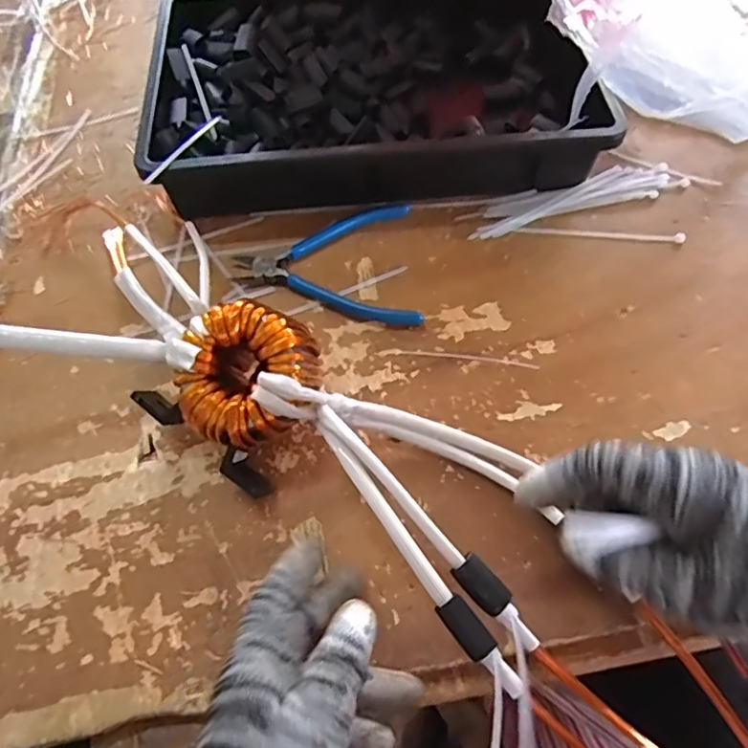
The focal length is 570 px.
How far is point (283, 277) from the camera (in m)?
0.433
